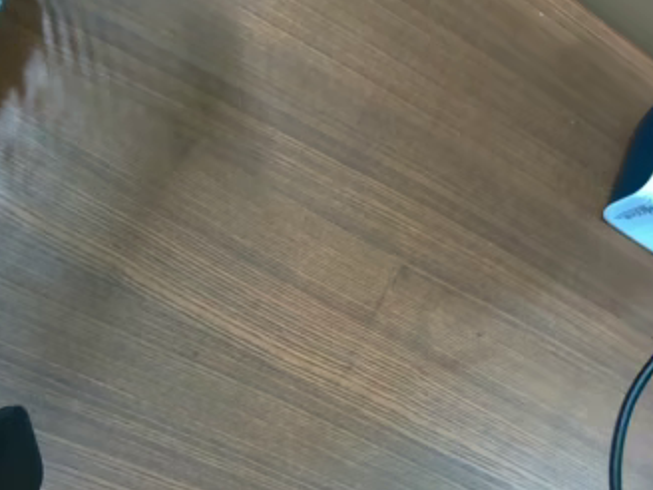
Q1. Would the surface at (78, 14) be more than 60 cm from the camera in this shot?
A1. No.

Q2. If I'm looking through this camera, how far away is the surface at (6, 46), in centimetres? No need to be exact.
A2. 40

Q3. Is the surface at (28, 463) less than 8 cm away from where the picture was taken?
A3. No.

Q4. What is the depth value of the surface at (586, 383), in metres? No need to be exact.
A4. 0.49

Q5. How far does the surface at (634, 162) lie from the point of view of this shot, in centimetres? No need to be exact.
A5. 51

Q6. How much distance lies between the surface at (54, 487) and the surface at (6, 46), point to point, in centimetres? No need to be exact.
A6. 26

